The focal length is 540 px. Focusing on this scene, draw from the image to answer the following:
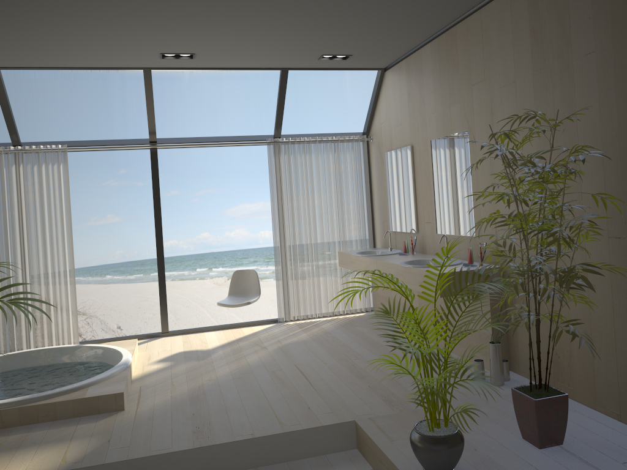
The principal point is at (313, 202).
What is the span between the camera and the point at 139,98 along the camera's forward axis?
617 inches

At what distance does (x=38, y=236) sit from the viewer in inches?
216

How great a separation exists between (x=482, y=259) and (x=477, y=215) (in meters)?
0.39

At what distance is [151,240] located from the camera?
15.7 metres

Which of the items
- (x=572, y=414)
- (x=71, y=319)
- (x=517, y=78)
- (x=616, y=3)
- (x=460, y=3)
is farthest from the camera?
(x=71, y=319)

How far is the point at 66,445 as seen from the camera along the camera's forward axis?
10.5 ft

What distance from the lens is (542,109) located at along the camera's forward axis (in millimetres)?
3502

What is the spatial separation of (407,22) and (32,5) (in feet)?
9.03

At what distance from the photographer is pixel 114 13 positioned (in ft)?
12.5

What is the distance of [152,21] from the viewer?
4019 mm

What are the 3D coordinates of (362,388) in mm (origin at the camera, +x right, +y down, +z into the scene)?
(344, 1318, 3831)

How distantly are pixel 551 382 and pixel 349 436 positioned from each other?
1.40 m

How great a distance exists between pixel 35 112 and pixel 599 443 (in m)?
15.1

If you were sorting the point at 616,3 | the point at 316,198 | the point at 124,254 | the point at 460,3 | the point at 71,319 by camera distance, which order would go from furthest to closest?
the point at 124,254, the point at 316,198, the point at 71,319, the point at 460,3, the point at 616,3

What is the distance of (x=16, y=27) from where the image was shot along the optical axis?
3951 millimetres

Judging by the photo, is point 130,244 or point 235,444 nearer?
point 235,444

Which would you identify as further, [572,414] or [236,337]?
[236,337]

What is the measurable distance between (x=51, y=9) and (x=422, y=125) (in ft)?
10.6

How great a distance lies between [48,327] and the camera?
552cm

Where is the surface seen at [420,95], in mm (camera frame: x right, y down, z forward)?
(1014, -1013, 5144)

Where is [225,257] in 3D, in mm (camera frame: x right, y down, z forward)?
(-2642, 1657, 16186)

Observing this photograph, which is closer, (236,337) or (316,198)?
(236,337)

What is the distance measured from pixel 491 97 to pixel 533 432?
7.65ft
